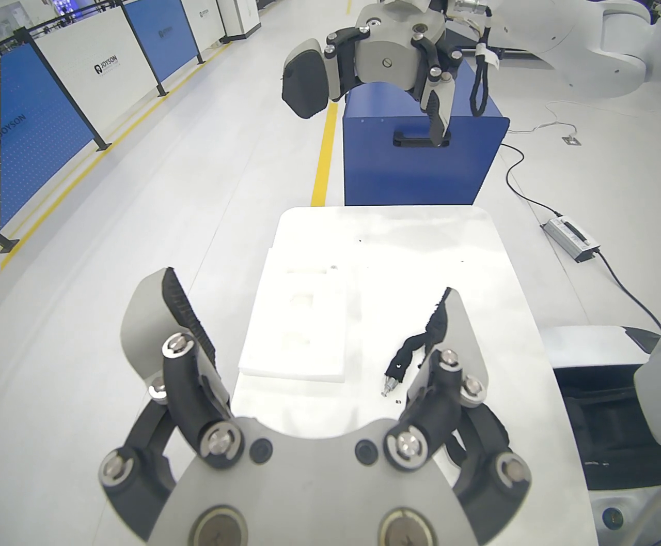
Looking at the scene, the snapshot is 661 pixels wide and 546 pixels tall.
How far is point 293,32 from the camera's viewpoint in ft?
15.24

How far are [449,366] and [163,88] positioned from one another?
4939 mm

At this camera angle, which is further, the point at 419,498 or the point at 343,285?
the point at 343,285

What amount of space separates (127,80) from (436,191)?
13.360 ft

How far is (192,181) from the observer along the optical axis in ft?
6.59

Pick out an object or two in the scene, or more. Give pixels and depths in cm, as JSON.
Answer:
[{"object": "white barrier panel", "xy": [110, 65], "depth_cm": 257.6}]

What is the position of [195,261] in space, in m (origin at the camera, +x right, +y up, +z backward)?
(-0.743, 0.096, -1.501)

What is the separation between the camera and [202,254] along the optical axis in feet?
5.02

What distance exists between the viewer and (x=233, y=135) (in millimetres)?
2393

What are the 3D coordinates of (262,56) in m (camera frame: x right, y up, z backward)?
(-0.904, 3.641, -3.900)

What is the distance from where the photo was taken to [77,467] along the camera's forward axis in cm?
92.4

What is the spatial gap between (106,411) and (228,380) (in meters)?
0.58

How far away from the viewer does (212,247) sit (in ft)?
5.11

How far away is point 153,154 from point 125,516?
3.08 meters

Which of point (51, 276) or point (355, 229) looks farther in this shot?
point (51, 276)

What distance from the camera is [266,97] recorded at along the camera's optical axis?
9.327 feet

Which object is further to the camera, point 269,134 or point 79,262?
point 269,134

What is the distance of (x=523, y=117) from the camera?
6.818ft
